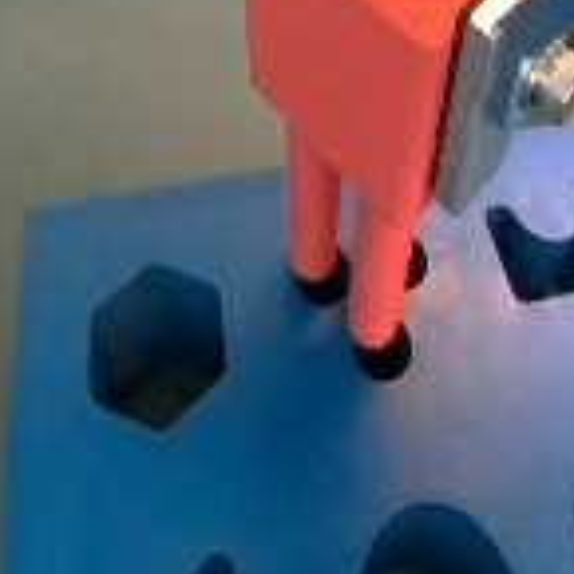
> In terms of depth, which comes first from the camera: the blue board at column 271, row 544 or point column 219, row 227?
That's the blue board at column 271, row 544.
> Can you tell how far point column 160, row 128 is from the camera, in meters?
Point column 160, row 128 sits about 0.293 meters away.
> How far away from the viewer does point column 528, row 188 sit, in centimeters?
Close to 22.1 centimeters.
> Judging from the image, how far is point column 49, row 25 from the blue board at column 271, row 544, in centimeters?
Around 24.7 centimeters, point to point.
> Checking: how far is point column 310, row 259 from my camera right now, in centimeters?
Estimated at 18.9 centimeters.
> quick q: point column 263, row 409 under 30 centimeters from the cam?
yes
